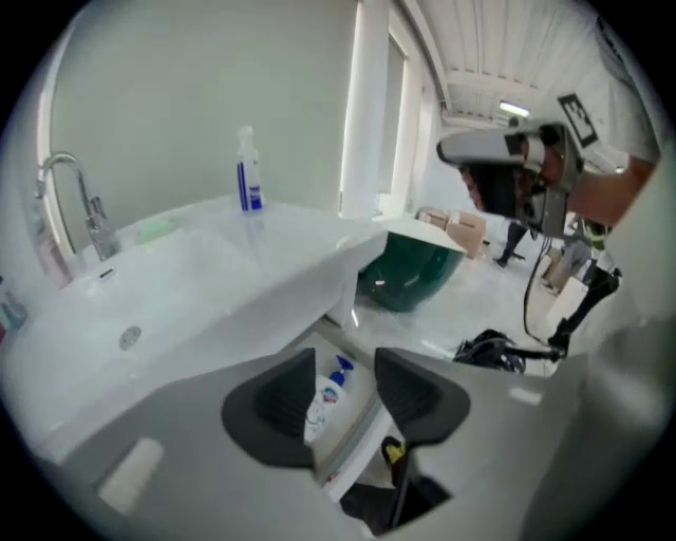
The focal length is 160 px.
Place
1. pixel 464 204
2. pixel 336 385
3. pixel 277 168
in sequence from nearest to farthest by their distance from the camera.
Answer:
pixel 336 385
pixel 277 168
pixel 464 204

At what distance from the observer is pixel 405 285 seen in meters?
0.85

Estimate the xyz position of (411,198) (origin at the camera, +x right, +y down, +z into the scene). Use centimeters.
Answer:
(116.5, -119.1, 238.5)

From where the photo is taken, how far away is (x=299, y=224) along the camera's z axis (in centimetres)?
29.7

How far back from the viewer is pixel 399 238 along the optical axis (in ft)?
2.13

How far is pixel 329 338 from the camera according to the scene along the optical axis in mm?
367

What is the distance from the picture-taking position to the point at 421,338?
3.301 ft

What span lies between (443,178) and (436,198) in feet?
1.50

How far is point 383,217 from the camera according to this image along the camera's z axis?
2.01 m

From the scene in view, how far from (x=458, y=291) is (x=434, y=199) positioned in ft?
8.41

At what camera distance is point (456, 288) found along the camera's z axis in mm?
1461

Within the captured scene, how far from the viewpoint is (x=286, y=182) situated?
780 mm

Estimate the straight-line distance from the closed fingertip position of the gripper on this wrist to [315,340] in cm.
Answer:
29.4

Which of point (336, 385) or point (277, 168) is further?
point (277, 168)

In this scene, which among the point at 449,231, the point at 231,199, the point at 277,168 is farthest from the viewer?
the point at 449,231

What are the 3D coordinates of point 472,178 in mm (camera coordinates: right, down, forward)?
(130, -91, 118)

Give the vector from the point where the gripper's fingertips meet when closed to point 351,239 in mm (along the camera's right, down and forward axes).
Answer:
(8, -101, 135)

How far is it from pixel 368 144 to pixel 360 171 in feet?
0.65

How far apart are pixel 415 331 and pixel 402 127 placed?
2.12 m

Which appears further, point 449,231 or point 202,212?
point 449,231

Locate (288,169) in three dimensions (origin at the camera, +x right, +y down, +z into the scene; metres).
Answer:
(-0.280, -0.541, 0.753)

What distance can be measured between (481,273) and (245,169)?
260.5cm

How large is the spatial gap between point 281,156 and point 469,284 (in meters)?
2.10

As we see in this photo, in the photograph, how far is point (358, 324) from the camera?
1082 millimetres

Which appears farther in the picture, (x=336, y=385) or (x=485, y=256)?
(x=485, y=256)

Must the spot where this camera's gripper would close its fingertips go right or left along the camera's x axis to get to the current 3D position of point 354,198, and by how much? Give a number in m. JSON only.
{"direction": "right", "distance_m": 0.094}

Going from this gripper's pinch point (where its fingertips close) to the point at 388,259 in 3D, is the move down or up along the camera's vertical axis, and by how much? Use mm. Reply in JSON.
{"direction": "up", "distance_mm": 106}
